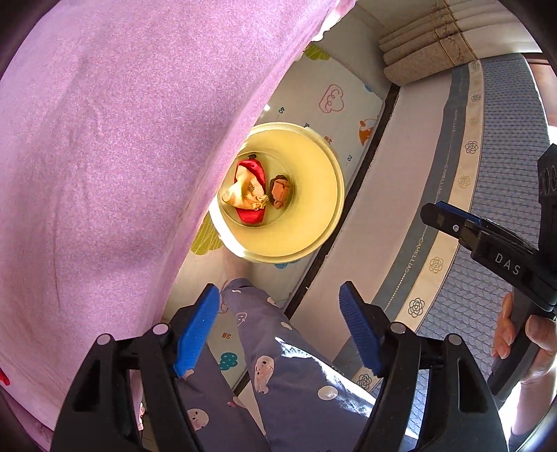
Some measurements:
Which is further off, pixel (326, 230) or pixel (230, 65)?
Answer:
pixel (326, 230)
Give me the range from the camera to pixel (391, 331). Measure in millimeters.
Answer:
roughly 69 mm
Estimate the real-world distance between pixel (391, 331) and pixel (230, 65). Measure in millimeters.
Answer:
roughly 200 mm
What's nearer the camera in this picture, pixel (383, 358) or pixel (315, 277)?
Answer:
pixel (383, 358)
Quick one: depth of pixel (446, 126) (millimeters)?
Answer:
roughly 392 mm
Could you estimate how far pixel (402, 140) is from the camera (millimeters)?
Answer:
roughly 570 mm
